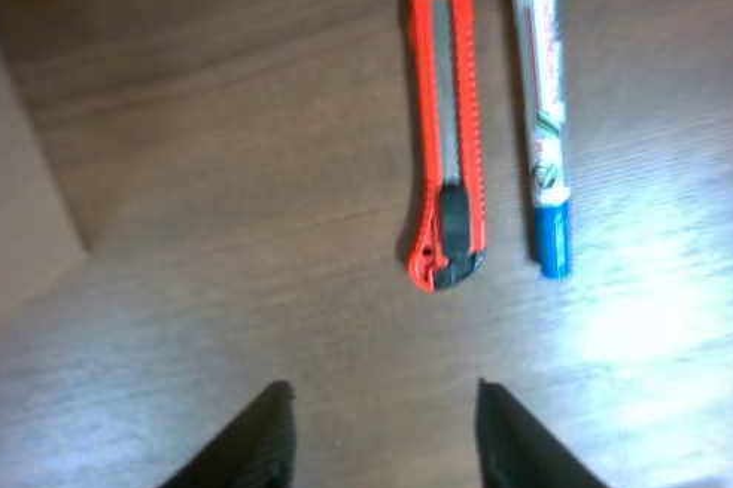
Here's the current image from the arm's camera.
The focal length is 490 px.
gripper advance to level with the blue marker at column 549, row 171 (mm) ... 129
the red box cutter at column 446, row 258 offset left or right of the fingertips (mm; use signs: + is right) ... +27
the blue marker at column 549, row 171 vert. offset from the gripper's centerline, wrist cam (mm; use signs: + is down) ... -6
the blue marker at column 549, row 171 lateral offset from jaws (mm; positive means right) ... +69
